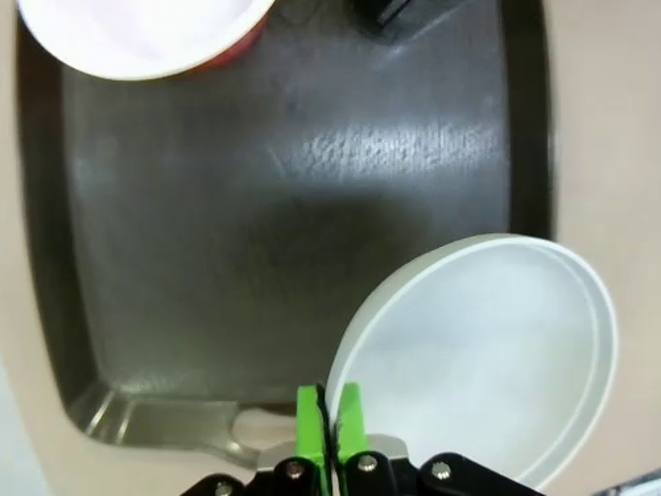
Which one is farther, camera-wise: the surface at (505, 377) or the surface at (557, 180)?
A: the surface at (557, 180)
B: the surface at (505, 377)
A
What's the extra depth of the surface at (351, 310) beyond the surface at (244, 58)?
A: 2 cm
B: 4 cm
B
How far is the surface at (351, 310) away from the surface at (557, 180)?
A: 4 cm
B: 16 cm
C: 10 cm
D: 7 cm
B
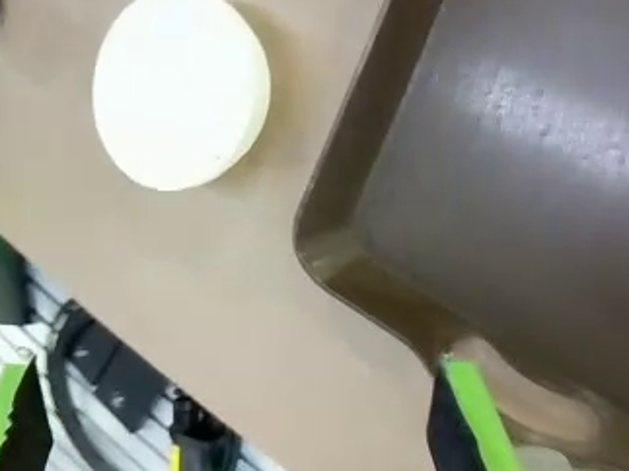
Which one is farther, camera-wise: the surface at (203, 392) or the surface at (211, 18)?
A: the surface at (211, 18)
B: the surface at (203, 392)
B
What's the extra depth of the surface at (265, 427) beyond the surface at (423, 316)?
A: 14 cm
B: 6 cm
B
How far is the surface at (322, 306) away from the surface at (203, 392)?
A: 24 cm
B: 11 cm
B
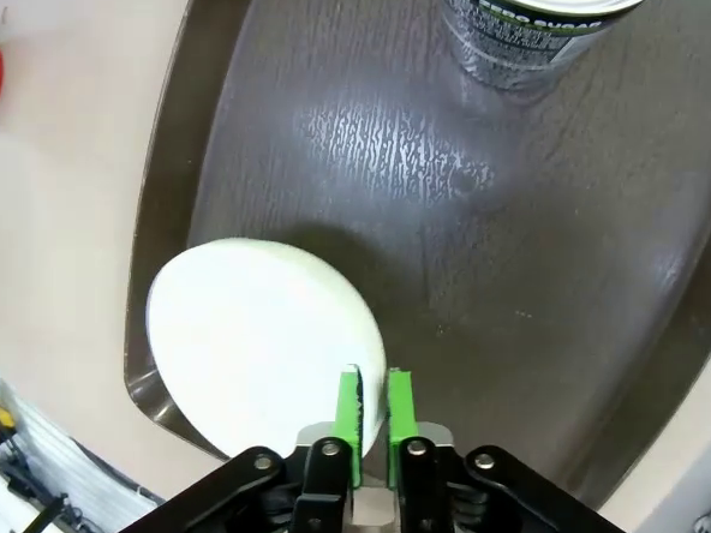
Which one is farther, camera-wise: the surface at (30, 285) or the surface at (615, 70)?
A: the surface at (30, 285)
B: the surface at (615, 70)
A
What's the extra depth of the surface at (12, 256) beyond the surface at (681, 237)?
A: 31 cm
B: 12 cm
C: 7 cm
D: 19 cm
B
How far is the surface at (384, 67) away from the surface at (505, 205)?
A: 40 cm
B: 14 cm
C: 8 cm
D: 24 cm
C
